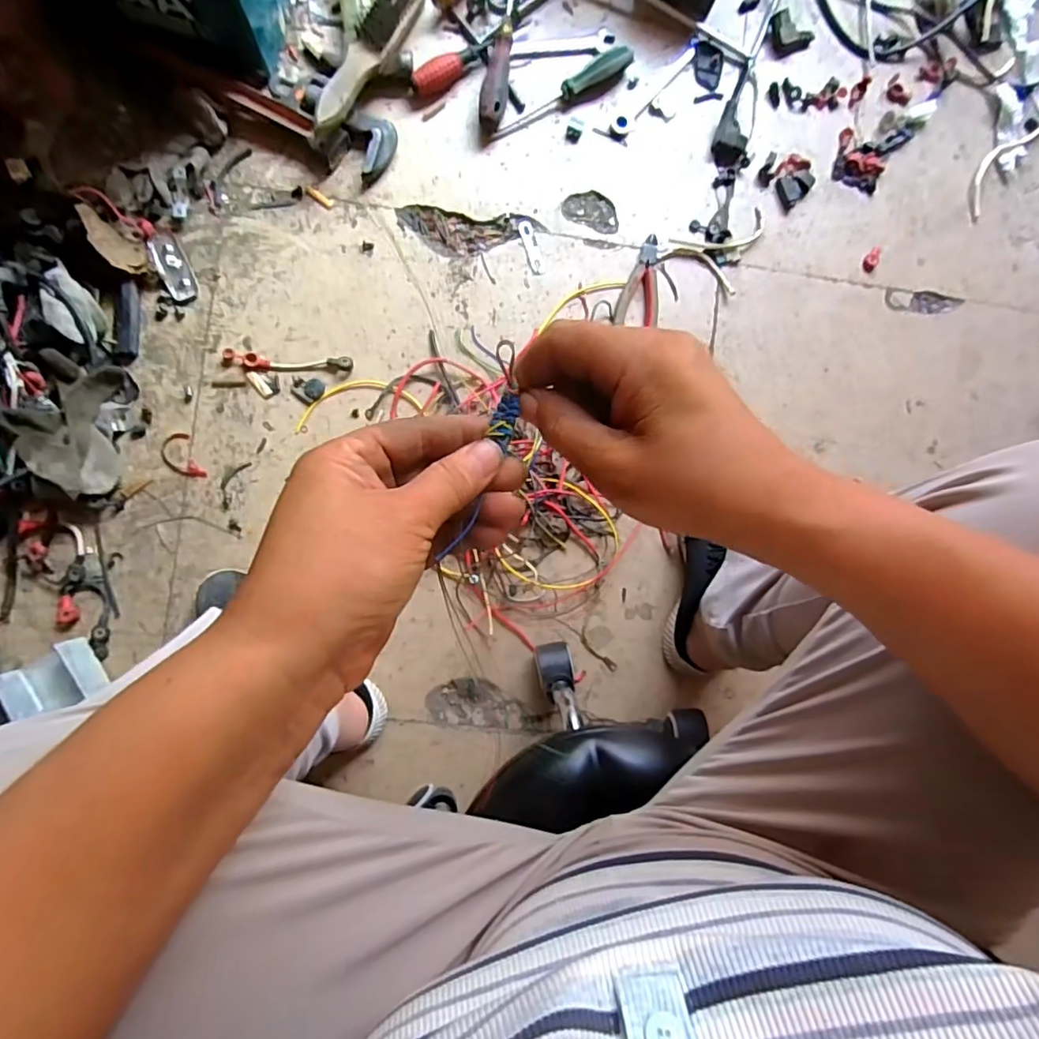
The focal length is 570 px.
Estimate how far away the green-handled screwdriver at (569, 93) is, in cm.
68.6
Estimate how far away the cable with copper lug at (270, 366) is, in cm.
65.5
